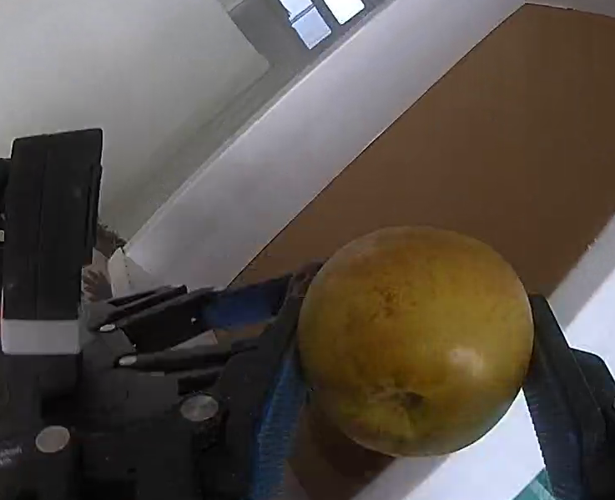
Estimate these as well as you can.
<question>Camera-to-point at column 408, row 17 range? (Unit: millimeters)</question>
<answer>387</answer>
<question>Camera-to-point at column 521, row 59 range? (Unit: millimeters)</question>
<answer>391</answer>
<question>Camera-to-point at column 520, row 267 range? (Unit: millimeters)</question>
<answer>289</answer>
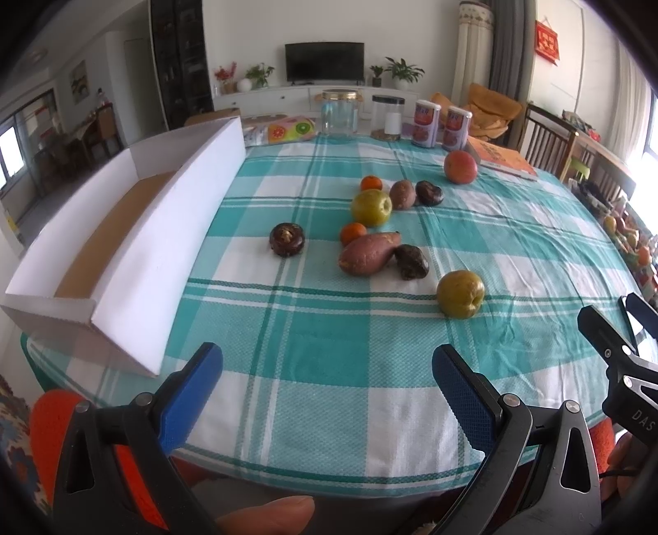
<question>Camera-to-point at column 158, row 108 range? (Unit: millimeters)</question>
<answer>2759</answer>
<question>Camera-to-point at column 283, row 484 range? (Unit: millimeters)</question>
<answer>138</answer>
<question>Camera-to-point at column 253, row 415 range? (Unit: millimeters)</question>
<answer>175</answer>
